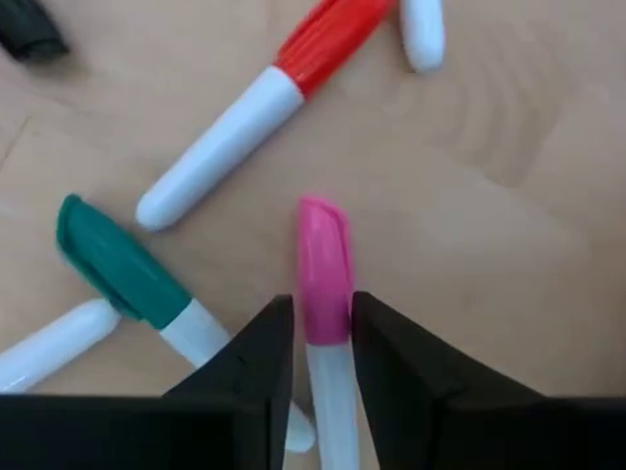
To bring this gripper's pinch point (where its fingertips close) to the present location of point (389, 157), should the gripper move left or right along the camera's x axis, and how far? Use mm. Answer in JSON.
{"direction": "right", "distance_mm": 21}

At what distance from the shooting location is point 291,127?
122 millimetres

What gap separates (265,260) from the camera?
4.79 inches

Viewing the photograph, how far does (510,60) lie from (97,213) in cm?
12.6

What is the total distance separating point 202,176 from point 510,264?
0.310ft

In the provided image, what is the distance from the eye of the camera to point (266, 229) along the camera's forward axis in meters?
0.122

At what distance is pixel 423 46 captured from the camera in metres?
0.119

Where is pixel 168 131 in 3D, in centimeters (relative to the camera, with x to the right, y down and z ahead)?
(-4.1, -2.9, 11.7)

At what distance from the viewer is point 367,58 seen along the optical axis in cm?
12.5

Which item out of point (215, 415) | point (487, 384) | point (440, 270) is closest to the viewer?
point (215, 415)

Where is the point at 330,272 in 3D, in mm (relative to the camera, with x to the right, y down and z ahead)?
(4, 10, 113)

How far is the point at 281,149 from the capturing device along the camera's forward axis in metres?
0.122

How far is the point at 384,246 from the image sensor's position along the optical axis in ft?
0.416

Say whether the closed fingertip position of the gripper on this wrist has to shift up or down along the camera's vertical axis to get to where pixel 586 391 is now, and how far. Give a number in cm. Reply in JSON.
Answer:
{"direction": "down", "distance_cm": 2.9}

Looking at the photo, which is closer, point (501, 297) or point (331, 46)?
point (331, 46)

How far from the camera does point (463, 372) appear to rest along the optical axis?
6.7 centimetres

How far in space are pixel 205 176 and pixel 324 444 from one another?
0.081 metres

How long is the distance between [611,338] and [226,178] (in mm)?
128

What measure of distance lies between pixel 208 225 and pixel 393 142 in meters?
0.059

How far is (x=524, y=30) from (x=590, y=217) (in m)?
0.060

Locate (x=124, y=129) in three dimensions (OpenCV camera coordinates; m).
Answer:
(-0.053, -0.030, 0.115)

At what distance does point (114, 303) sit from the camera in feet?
0.353

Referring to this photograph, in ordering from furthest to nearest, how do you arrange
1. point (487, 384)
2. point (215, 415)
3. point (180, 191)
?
1. point (180, 191)
2. point (487, 384)
3. point (215, 415)

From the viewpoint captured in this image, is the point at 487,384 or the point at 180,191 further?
the point at 180,191

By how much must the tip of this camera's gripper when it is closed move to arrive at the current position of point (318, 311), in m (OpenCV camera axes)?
(0.000, 0.001, 0.004)

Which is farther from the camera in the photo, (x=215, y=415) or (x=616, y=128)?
(x=616, y=128)

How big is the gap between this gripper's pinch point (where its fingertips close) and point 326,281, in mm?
8
